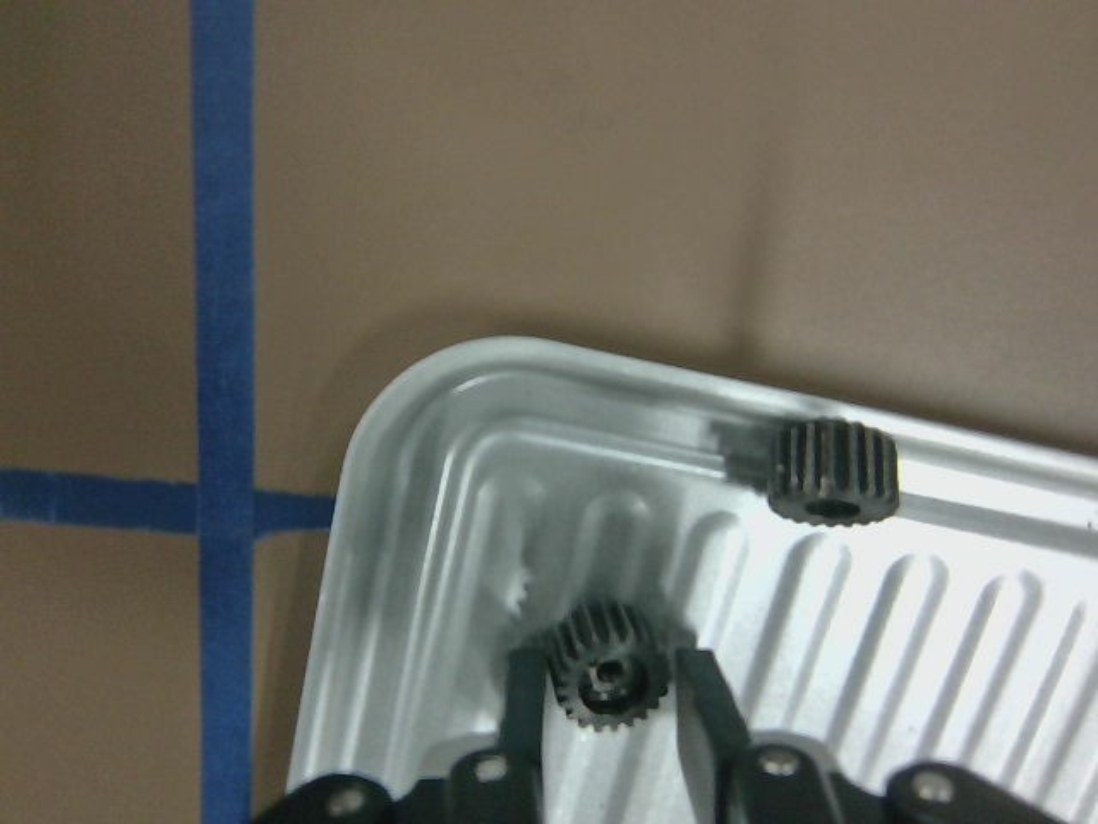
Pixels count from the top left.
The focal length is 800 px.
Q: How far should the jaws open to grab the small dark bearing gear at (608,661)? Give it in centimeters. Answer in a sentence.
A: The small dark bearing gear at (608,661) is approximately 2.0 centimeters in width.
